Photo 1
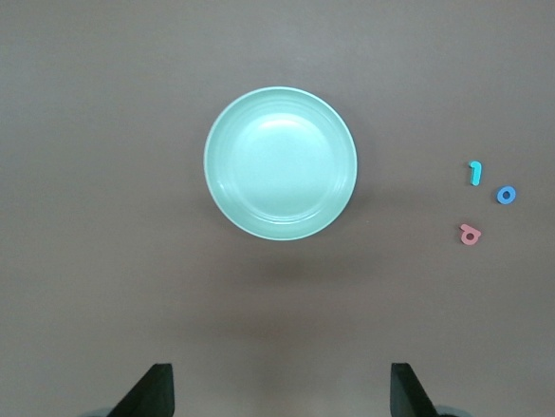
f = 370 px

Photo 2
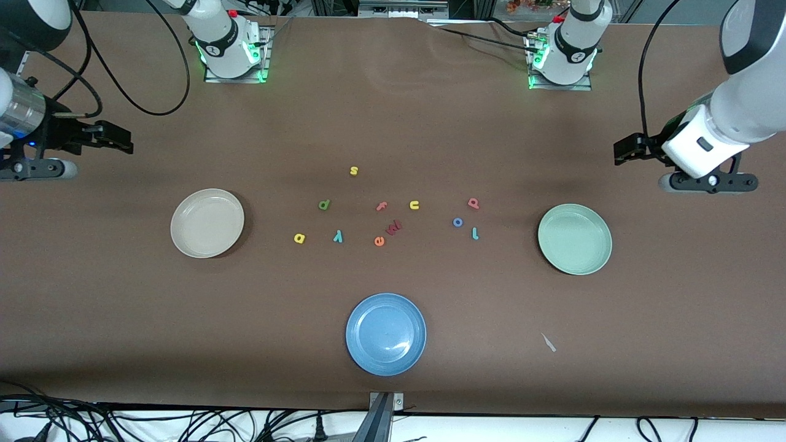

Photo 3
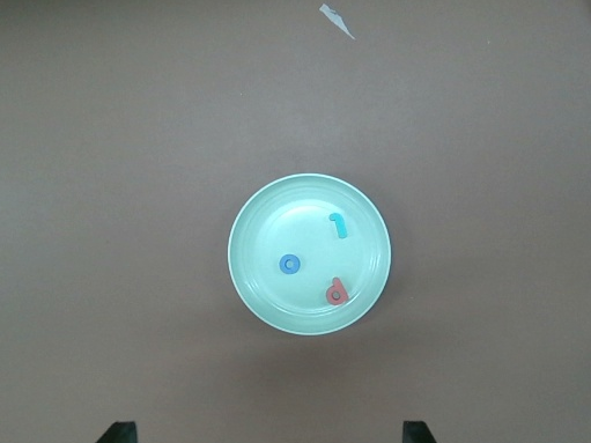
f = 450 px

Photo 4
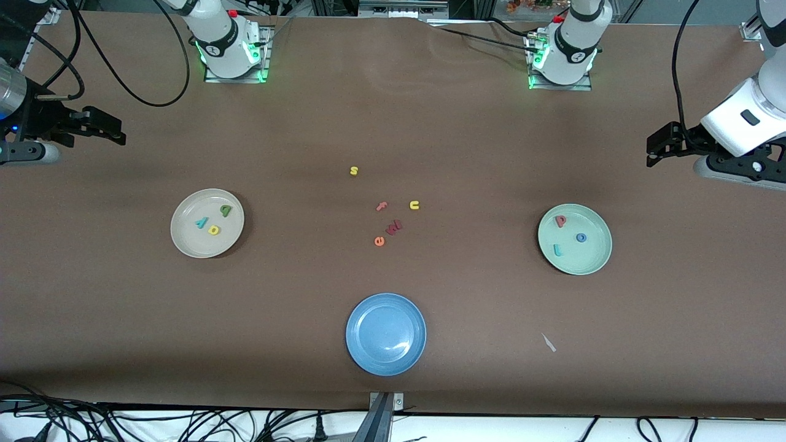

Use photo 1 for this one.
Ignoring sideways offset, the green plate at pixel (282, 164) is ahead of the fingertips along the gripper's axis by 343 mm.
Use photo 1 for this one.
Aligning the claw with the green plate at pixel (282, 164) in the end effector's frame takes 23 mm to the left and 123 mm up.
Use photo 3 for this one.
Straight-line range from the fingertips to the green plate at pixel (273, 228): 411 mm.
